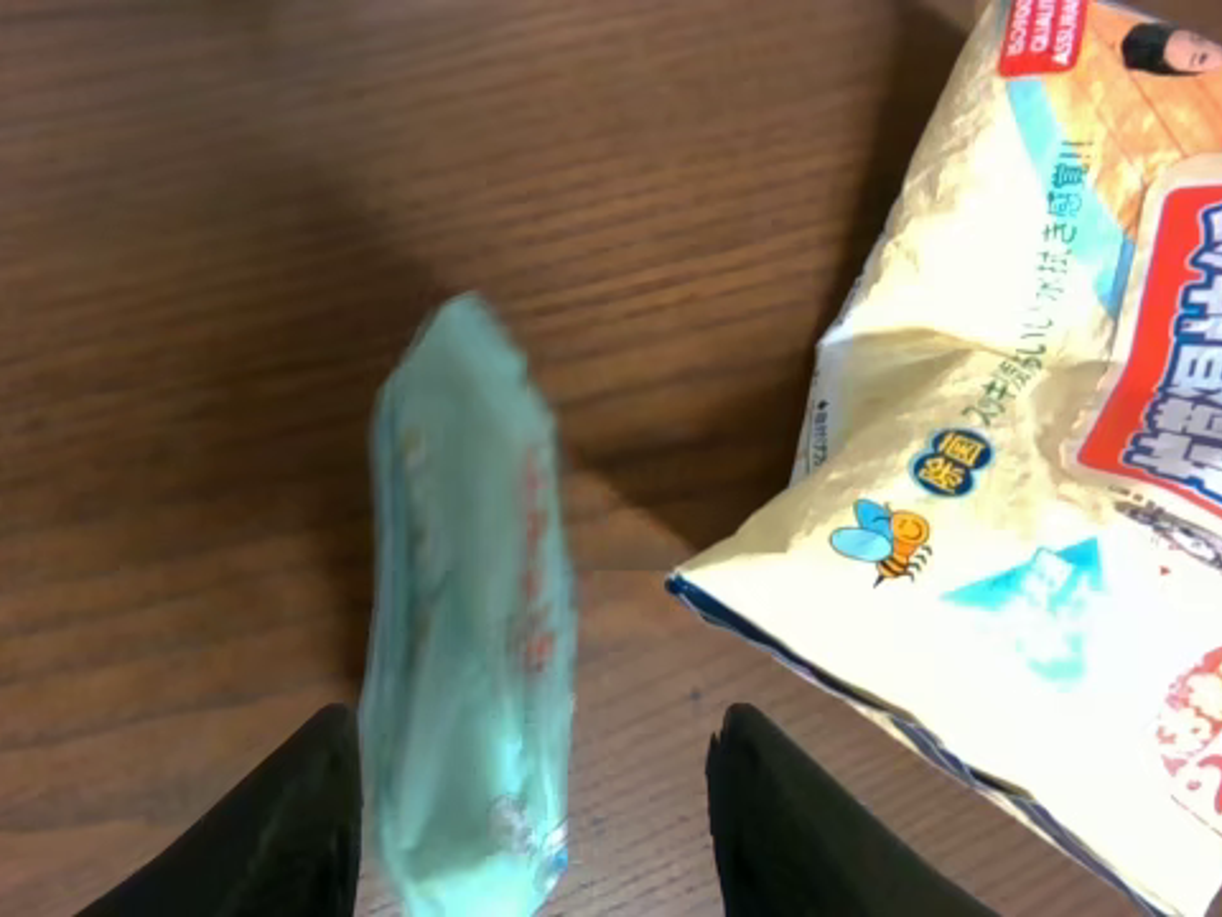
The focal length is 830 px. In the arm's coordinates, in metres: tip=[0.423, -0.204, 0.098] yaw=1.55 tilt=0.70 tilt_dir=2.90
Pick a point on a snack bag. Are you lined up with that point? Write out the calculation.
Snack bag: pixel (1088, 434)
Where the gripper would land, going straight down: (444, 697)
Offset right in the picture ~ 0.125 m
Offset up in the picture ~ 0.056 m
Picture right, in the arm's axes = (cos(yaw), sin(yaw)) = (cos(1.55), sin(1.55)) = (0.021, 1.000)
Picture up, in the arm's axes = (-sin(yaw), cos(yaw)) = (-1.000, 0.021)
Move = offset right * picture right + offset up * picture up = 0.125 * (0.021, 1.000) + 0.056 * (-1.000, 0.021) = (-0.053, 0.126) m
Target = tip + move = (0.423, -0.204) + (-0.053, 0.126) = (0.370, -0.078) m
Length of the move = sqrt((-0.053)**2 + 0.126**2) = 0.137 m
Lined up (within 0.02 m)? 0.137 >= 0.02, so no
